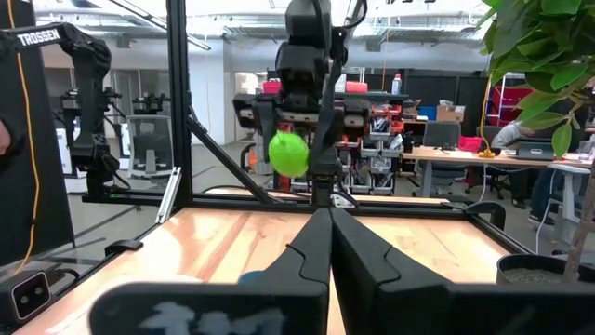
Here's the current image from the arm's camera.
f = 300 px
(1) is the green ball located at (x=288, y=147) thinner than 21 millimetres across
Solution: No.
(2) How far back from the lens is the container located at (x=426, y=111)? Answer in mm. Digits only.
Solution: 3954
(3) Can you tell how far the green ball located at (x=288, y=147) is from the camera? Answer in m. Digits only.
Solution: 0.35
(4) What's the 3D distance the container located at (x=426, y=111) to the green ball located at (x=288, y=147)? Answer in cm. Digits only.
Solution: 405
